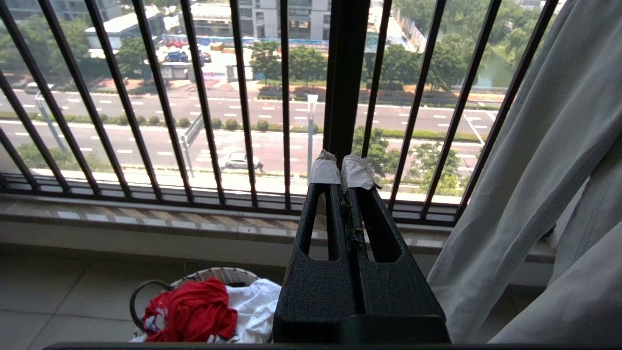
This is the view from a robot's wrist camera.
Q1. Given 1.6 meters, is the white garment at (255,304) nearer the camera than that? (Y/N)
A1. Y.

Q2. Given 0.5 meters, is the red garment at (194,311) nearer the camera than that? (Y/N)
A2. N.

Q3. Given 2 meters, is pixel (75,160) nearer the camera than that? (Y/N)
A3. Y.

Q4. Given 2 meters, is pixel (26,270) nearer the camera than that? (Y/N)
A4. Y.

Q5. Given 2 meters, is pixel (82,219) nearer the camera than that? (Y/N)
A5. Y.

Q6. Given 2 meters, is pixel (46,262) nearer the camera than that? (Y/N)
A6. Y.

